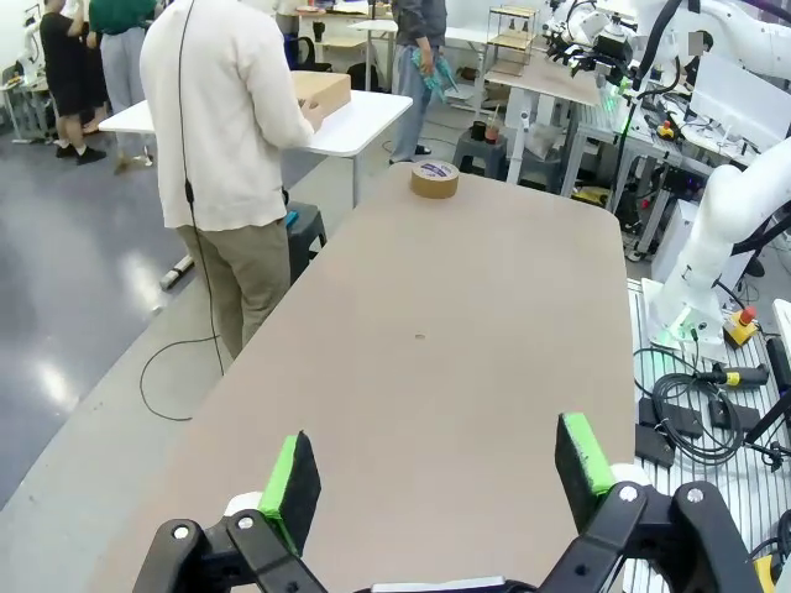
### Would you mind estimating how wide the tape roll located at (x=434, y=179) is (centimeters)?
10.7 cm, roughly.

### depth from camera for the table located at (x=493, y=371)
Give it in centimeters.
64.8 cm from the camera.

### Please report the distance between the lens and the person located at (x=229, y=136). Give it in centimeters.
Maybe 89.7 cm.

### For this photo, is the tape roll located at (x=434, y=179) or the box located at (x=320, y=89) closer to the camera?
The tape roll is closer to the camera.

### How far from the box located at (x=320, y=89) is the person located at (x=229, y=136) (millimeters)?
It comes to 535 mm.

